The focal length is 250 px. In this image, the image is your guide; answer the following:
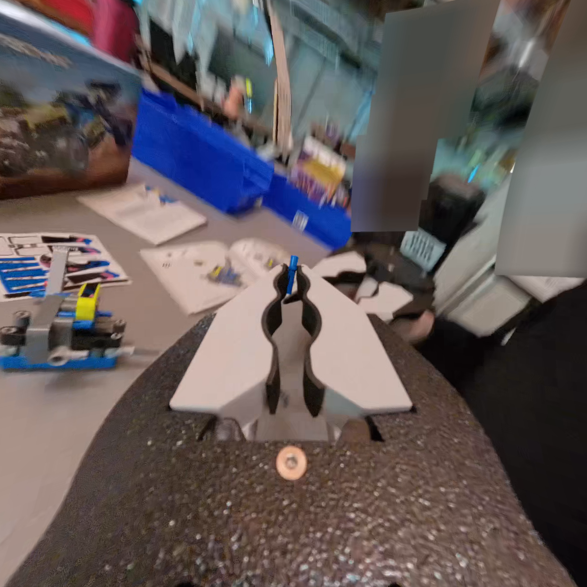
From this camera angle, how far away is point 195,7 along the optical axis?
4440mm

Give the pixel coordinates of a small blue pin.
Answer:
(291, 275)

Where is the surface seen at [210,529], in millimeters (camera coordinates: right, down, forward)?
(-14, 40, 41)

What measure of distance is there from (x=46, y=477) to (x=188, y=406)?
0.123 m

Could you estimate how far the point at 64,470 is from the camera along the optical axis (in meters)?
0.124

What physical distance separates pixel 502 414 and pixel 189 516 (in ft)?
0.892

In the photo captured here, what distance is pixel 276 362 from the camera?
7.6cm

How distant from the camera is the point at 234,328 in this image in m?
0.090

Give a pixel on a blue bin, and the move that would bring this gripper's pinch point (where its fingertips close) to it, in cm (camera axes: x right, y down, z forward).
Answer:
(197, 152), offset (-17.0, -23.4, 28.2)

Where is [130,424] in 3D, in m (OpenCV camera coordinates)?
(-0.040, 0.032, 0.060)

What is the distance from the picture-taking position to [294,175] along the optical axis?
28.68 inches

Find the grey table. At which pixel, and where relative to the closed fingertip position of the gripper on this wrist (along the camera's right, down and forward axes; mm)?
[79, 444], offset (-117, 97, -18)

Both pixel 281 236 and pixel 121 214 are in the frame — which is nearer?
pixel 121 214

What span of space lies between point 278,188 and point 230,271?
19.15 inches

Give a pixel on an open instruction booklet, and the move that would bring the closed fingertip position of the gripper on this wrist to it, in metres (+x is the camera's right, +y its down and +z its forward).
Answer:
(206, 273), offset (-0.105, -0.010, 0.145)

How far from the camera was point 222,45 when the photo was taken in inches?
179.00

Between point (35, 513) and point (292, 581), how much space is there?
14.7 cm

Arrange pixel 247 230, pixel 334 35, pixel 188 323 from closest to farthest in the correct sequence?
pixel 188 323
pixel 247 230
pixel 334 35

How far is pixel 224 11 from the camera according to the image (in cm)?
433.1

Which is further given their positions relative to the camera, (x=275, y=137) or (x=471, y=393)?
(x=275, y=137)

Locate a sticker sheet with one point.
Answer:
(47, 263)

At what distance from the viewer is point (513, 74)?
2628mm
